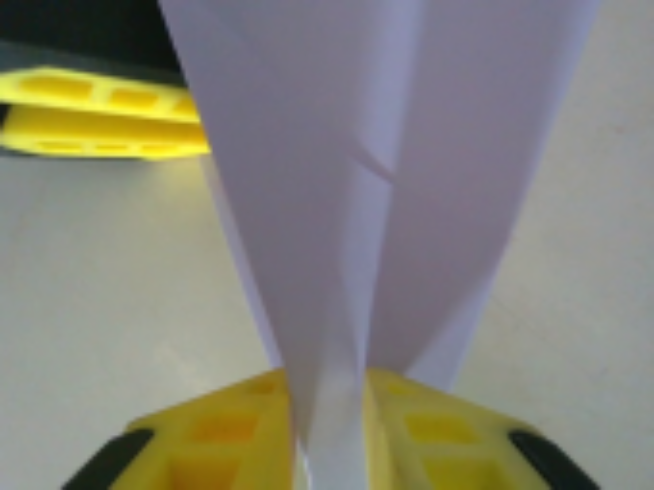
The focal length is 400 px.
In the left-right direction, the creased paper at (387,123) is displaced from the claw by 0.015 m right.
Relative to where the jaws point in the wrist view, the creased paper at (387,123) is 0.053 m up.
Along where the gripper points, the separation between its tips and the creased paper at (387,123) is 0.042 m.
